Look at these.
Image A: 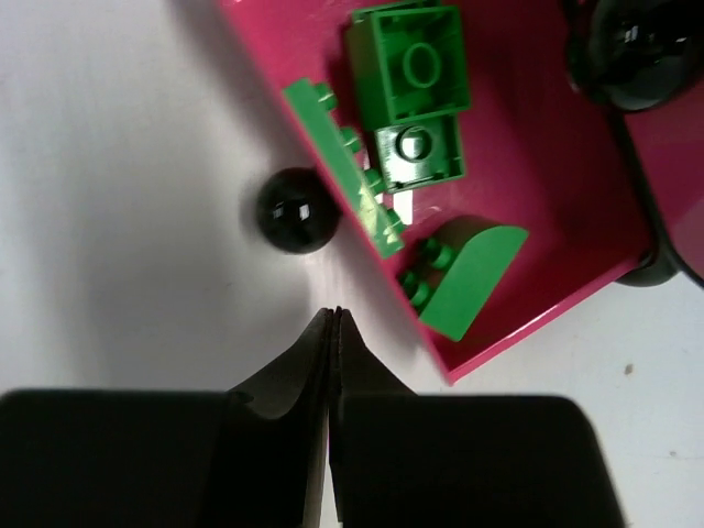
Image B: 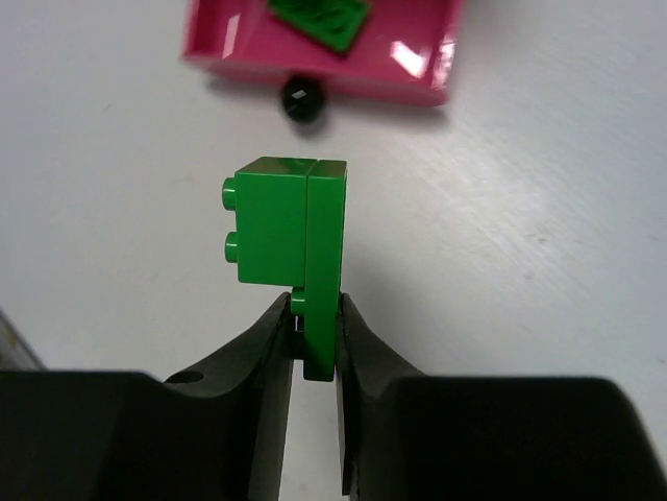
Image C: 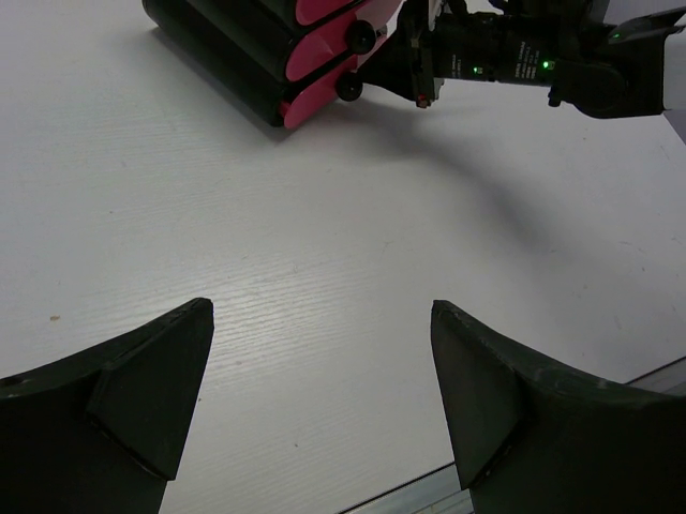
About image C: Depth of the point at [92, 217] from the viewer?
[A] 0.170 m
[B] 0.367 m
[B]
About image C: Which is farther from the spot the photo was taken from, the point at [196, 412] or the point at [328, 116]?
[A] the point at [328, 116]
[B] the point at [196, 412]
[A]
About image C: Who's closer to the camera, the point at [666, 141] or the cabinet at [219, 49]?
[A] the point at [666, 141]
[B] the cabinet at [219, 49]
[B]
